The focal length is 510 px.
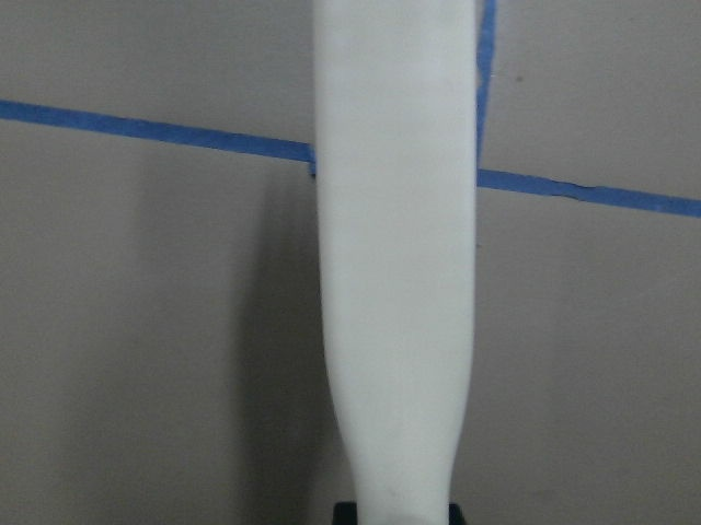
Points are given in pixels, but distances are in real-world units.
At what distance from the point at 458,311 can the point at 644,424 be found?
0.245 meters

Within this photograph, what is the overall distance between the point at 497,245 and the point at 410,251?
0.188 meters

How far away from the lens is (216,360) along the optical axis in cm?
27.9

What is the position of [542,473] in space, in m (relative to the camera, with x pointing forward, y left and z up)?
(0.291, -0.110, -0.122)

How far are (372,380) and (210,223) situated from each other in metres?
0.188

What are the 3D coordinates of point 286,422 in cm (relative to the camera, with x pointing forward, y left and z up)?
(28.1, 3.6, -9.0)

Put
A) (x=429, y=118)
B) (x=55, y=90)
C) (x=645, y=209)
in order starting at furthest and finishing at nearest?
(x=645, y=209) > (x=55, y=90) > (x=429, y=118)

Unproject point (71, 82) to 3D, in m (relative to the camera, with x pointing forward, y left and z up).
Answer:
(0.271, 0.150, 0.096)

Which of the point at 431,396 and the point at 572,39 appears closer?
the point at 431,396

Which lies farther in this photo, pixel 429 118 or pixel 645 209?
pixel 645 209

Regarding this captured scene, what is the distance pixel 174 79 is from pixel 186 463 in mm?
210

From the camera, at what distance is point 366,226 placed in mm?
114

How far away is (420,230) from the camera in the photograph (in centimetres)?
11.3

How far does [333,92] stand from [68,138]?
0.709 ft

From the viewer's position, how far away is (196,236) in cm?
27.8

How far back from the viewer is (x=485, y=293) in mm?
288

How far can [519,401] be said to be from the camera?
290 millimetres

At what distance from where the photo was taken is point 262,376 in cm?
28.0

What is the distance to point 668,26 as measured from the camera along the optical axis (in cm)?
29.2

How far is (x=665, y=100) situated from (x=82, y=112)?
0.328 metres

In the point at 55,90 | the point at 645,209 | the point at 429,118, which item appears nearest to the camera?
the point at 429,118

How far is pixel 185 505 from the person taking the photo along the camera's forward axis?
279 millimetres
